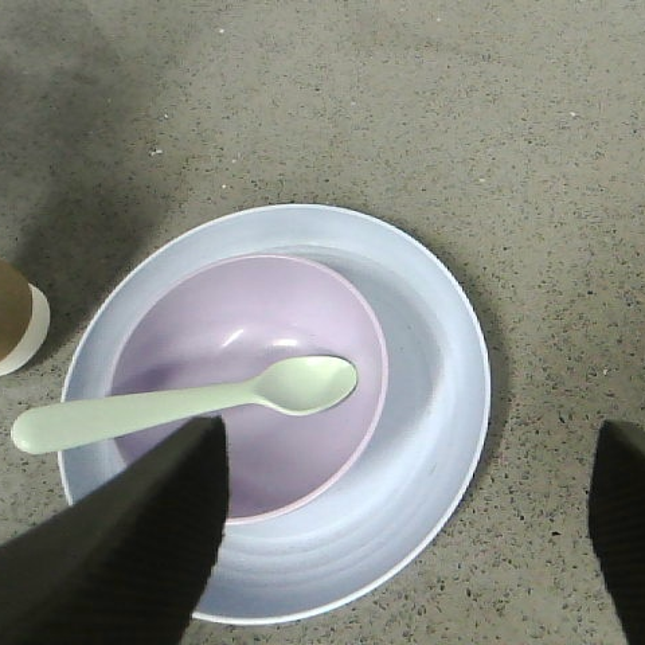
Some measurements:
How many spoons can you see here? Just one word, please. One
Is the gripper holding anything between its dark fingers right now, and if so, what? No, it isn't holding anything
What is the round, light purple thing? A bowl
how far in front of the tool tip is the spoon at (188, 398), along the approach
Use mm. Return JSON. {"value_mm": 180}
